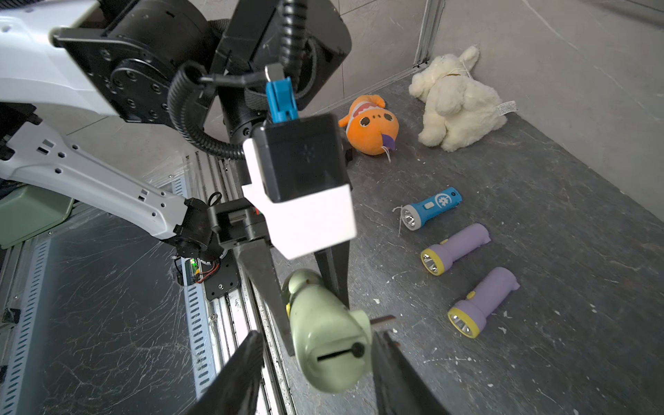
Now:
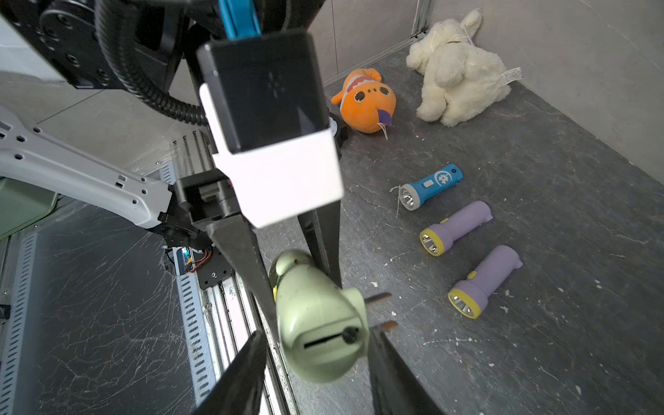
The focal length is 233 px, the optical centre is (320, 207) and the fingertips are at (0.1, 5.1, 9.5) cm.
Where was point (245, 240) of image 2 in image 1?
[266, 261]
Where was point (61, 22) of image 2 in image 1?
[127, 76]
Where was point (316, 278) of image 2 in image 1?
[327, 299]
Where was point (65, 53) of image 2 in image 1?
[126, 98]
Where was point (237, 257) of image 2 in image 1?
[258, 276]
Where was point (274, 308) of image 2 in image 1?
[288, 324]
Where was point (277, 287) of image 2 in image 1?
[290, 304]
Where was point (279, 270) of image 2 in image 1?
[291, 288]
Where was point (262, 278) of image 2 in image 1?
[279, 297]
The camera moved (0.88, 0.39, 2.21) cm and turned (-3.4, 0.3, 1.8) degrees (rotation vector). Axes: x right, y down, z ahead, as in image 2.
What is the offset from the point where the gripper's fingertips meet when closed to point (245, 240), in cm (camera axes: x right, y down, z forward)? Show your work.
In image 1: (266, 261)
Lens distortion: small
Without the rotation = (266, 261) rotated by (3.4, -0.3, -1.8) degrees = (267, 248)
Shift in x = 267 - 245 = 22 px
Pixels from centre = 267 - 320 = -53 px
Depth = (focal length * move right - pixels from centre * move ahead) / shift = (233 * 0.88 - (-53) * 2.21) / 22 = (205.04 - (-117.13)) / 22 = 322.17 / 22 = 14.6 cm
Right of the camera: about -4.7 cm
Down from the camera: about 1.9 cm
Offset = (right, down, depth) - fingertips = (-4.7, 1.9, 14.6) - (0.1, 5.1, 9.5) = (-4.8, -3.2, 5.1) cm
Would closing now pinch that exact spot? no
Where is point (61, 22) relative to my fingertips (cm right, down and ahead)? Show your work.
In image 1: (127, 76)
Lens distortion: small
Without the rotation = (127, 76) rotated by (3.4, -0.3, -1.8) degrees = (114, 63)
Shift in x = 114 - 61 = 53 px
Pixels from centre = 114 - 320 = -206 px
Depth = (focal length * move right - pixels from centre * move ahead) / shift = (233 * 0.88 - (-206) * 2.21) / 53 = (205.04 - (-455.26)) / 53 = 660.3 / 53 = 12.5 cm
Right of the camera: about -13.9 cm
Down from the camera: about -9.3 cm
Offset = (right, down, depth) - fingertips = (-13.9, -9.3, 12.5) - (0.1, 5.1, 9.5) = (-14.0, -14.4, 3.0) cm
Would closing now pinch that exact spot? no
